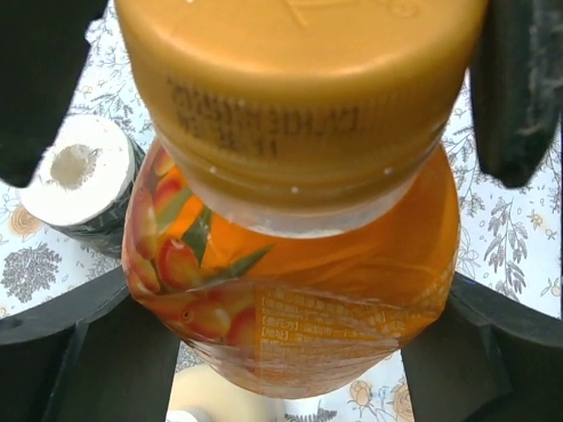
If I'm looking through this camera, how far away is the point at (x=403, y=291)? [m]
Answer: 0.078
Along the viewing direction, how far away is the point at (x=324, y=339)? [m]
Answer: 0.084
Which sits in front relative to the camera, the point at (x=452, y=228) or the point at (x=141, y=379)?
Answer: point at (x=452, y=228)
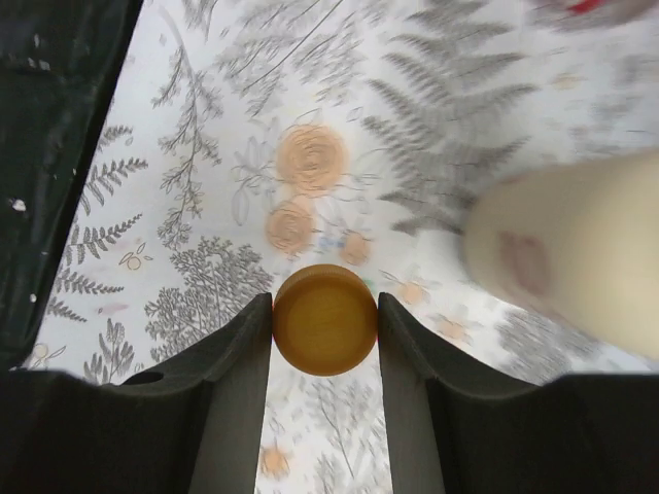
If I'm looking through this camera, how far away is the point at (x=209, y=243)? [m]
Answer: 0.231
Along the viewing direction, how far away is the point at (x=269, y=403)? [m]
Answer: 0.071
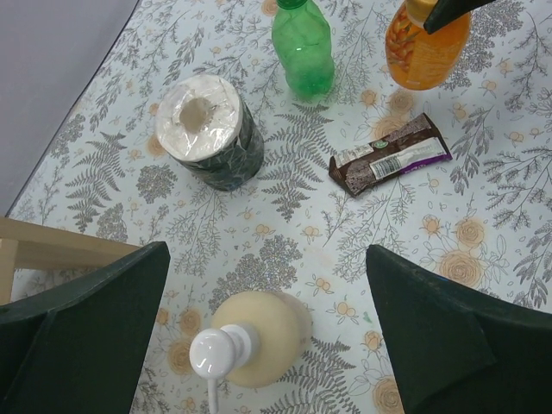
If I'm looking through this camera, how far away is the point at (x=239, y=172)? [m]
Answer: 0.395
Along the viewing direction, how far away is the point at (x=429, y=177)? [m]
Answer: 0.379
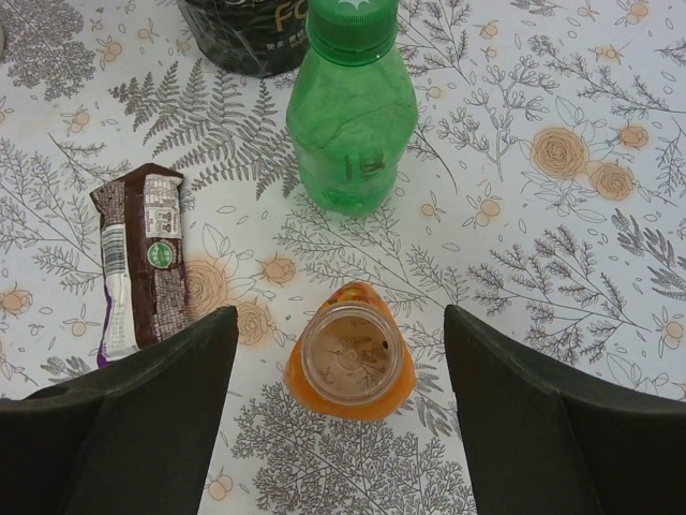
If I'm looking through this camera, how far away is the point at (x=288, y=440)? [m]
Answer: 0.253
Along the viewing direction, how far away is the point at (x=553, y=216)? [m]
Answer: 0.282
